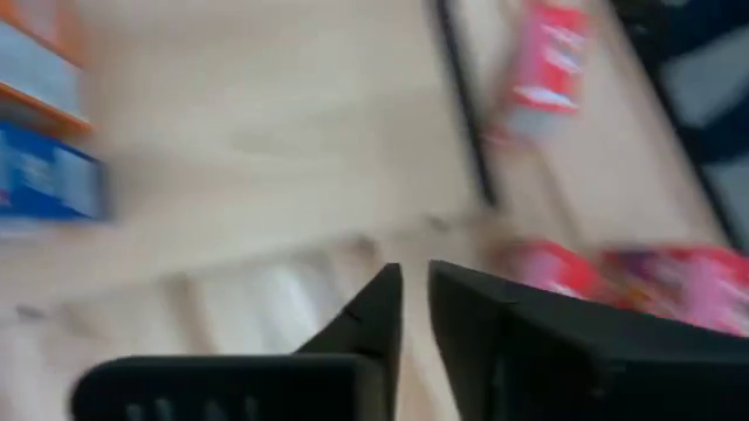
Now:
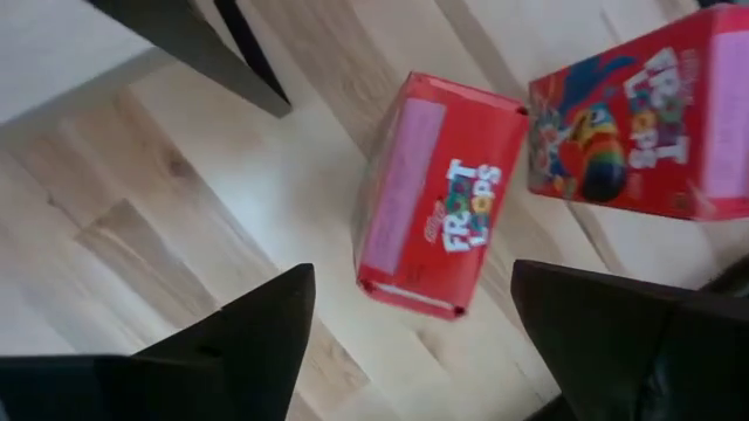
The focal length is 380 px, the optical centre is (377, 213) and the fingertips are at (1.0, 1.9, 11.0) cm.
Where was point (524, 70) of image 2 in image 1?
[596, 237]
